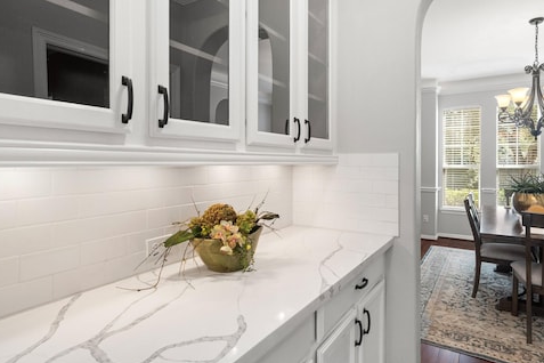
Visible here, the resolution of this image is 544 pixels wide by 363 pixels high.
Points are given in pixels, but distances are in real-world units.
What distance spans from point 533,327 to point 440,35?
118 inches

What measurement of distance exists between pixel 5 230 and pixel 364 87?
5.48 ft

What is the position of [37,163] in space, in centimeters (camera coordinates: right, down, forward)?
(-49, -4, 71)

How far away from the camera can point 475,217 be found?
3201 mm

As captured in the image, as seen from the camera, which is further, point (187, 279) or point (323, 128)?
point (323, 128)

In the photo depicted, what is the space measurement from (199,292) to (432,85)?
17.9 feet

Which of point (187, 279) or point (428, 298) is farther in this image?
point (428, 298)

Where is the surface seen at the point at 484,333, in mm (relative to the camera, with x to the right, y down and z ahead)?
(1696, 1209, 2515)

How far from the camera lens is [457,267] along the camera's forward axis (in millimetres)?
4018

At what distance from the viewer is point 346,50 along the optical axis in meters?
1.84

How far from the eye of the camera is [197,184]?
148 centimetres

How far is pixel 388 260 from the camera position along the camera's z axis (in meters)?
1.79

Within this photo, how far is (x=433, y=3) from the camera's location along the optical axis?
2738mm

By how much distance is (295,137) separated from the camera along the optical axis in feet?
4.92

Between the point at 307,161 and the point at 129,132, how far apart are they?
0.94 metres

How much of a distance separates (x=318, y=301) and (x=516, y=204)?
3340mm

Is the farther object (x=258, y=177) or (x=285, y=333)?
(x=258, y=177)

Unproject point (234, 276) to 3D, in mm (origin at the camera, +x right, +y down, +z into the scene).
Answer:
(-133, 347, 1220)

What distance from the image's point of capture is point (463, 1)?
8.77 ft

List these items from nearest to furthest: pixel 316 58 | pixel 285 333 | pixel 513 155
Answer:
1. pixel 285 333
2. pixel 316 58
3. pixel 513 155

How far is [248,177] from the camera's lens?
1.76m

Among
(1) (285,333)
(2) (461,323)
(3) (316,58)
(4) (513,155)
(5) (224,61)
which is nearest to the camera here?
(1) (285,333)

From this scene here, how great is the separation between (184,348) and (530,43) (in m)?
4.73
